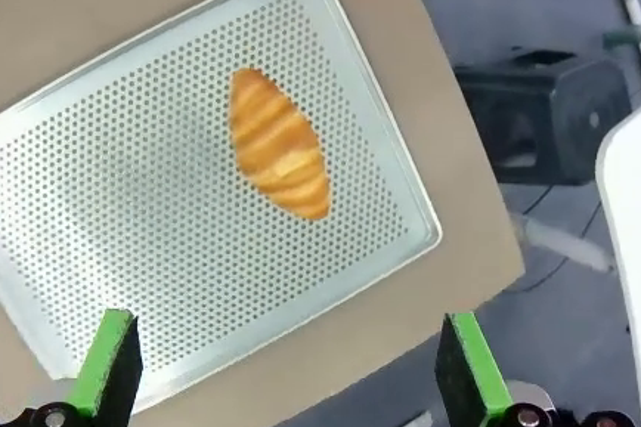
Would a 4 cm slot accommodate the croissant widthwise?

no

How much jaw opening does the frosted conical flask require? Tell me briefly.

I can't find the frosted conical flask in this picture.

